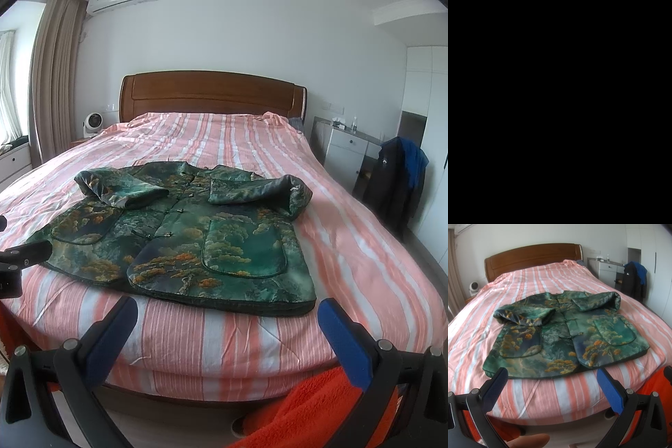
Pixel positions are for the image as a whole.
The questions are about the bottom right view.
(1) How far away from the viewer does the green patterned jacket near [561, 334] sit?
A) 0.176 m
B) 0.044 m
C) 0.088 m
D) 0.350 m
Solution: D) 0.350 m
(2) how far is it the spot at [559, 341] to the pink striped bed near [466, 330]
A) 0.301 m
B) 0.532 m
C) 0.939 m
Solution: B) 0.532 m
(3) Quick one: the spot at [559, 341] nearer the lens than the pink striped bed near [466, 330]?
A) No
B) Yes
Solution: B) Yes
(4) What is the Euclidean distance between the spot at [540, 253] and the green patterned jacket near [561, 334]?
A) 1.810 m
B) 0.852 m
Solution: A) 1.810 m
(5) how far the spot at [614, 384] from the spot at [614, 360]
A) 0.138 m
B) 0.446 m
C) 0.301 m
D) 0.204 m
Solution: D) 0.204 m
